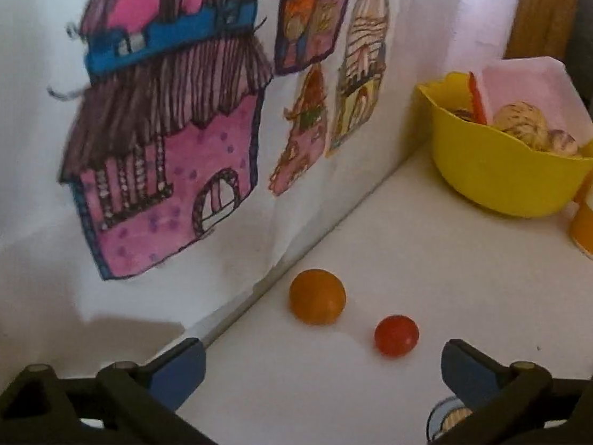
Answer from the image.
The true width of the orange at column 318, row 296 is 3.2 centimeters.
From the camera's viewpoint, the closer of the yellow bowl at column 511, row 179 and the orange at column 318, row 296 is the orange.
